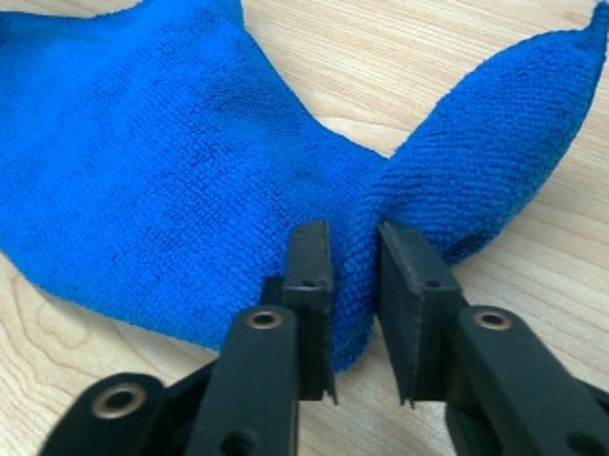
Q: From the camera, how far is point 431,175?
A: 9.3 cm
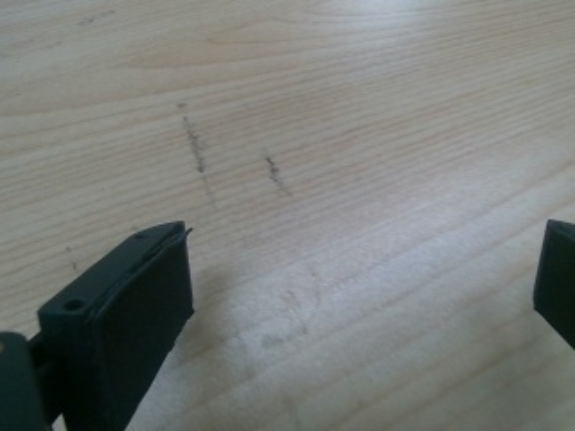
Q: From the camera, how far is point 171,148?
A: 13.2 cm
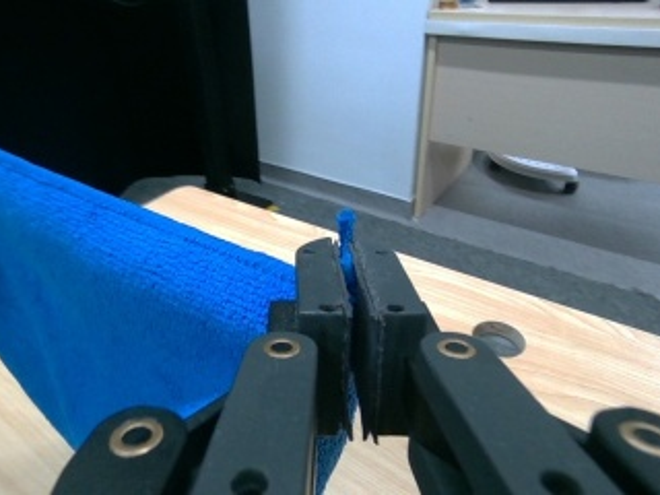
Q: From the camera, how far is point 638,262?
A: 148.8 cm
